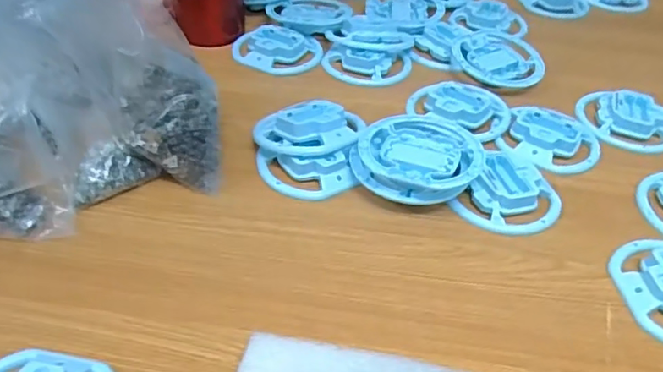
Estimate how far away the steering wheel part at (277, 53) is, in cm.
65.0
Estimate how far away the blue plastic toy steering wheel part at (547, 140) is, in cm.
54.5
